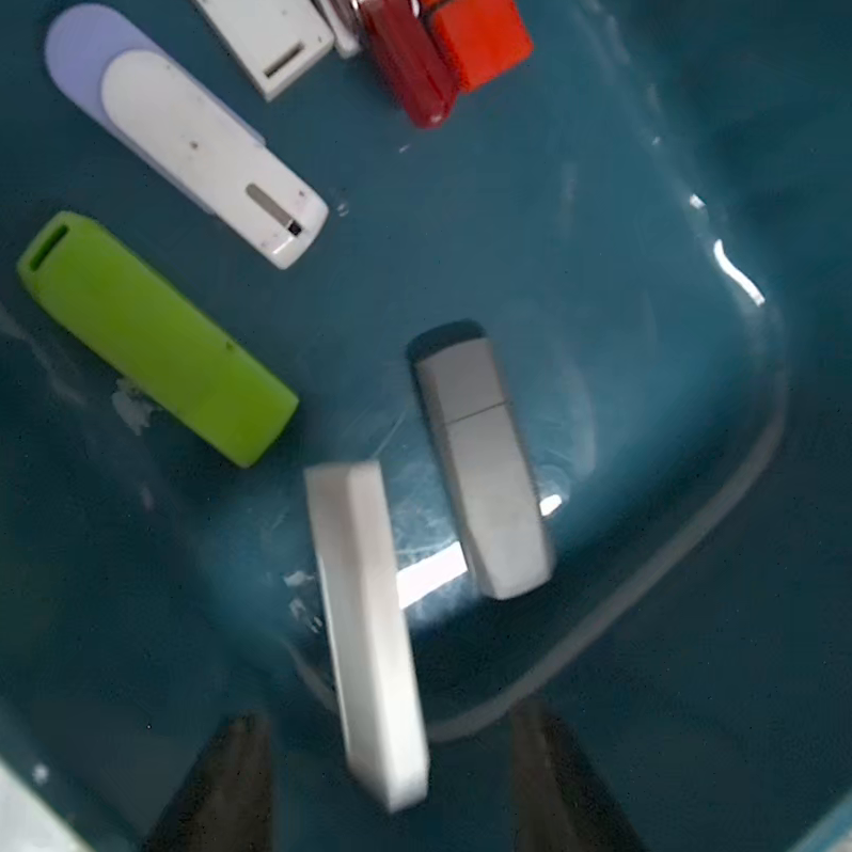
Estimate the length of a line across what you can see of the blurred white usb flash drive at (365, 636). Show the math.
Real size ≈ 1.5 cm
Edge pixels: (328, 642), (407, 630)
Apparent size = √((407 - 328)² + (642 - 630)²) = 80 px
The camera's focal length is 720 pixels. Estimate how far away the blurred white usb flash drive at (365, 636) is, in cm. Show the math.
Depth = focal length · real size / apparent size = 720 · 1.5 / 80 = 13.5 cm
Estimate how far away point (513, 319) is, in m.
0.162
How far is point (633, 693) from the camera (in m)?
0.155
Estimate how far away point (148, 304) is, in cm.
14.1
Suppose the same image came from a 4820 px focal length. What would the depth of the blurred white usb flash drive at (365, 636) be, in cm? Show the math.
Depth = focal length · real size / apparent size = 4820 · 1.5 / 80 = 90.4 cm
